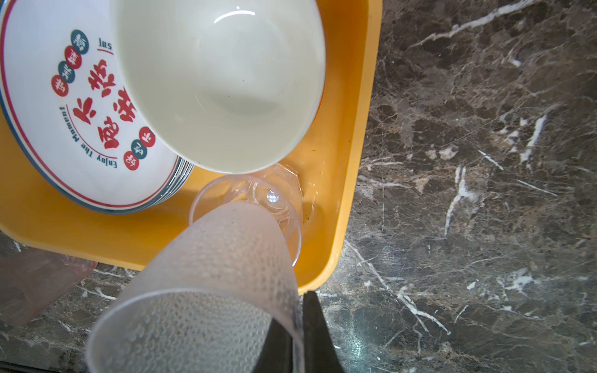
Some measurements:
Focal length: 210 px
<question>How far off is the off-white bowl at 219,81 from whoever took this picture?</question>
<answer>0.16 m</answer>
<question>Say whether the plates at 64,112 is located less than 0.1 m from the camera that shot this. (Y/N)</question>
<answer>N</answer>
<question>How far from the camera would you say the point at 375,147 is?</question>
<answer>0.21 m</answer>
<question>Depth of the point at 434,352 from the viewer?</question>
<answer>0.27 m</answer>
<question>Report the point-to-point distance between the point at 494,241 and the off-white bowl at 219,81.</question>
<answer>0.30 m</answer>
